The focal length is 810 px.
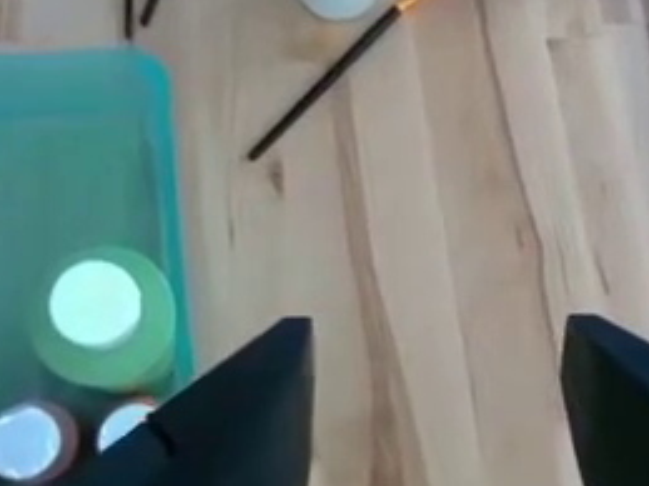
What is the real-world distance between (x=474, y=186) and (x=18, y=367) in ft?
0.861

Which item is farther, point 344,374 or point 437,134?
point 437,134

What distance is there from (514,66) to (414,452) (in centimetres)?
23.9

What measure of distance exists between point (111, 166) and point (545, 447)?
280mm

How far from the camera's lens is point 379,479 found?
428 mm

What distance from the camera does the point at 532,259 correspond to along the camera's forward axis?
470 millimetres

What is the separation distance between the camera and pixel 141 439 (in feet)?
0.238

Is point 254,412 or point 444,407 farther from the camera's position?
point 444,407

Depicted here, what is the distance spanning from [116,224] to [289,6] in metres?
0.163

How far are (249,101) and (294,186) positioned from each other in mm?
55

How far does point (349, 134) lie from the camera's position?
468 millimetres

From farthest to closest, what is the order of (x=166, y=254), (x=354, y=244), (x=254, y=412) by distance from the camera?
(x=354, y=244)
(x=166, y=254)
(x=254, y=412)

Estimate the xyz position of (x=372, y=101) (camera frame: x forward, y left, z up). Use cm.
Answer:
(47.5, -2.9, 8.3)

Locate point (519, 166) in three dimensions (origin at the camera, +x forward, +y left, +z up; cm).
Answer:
(48.3, -11.8, 4.6)

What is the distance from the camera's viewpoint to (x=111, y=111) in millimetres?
444

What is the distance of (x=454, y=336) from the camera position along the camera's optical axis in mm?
452

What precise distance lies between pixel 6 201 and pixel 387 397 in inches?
8.73

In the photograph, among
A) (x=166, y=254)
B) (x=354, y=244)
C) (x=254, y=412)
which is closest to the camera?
(x=254, y=412)

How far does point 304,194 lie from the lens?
0.456 m

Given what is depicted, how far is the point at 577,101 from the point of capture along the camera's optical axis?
499 mm

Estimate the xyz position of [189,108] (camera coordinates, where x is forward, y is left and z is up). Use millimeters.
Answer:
(456, 74, 74)

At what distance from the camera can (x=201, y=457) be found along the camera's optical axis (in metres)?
0.069

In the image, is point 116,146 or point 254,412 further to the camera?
point 116,146
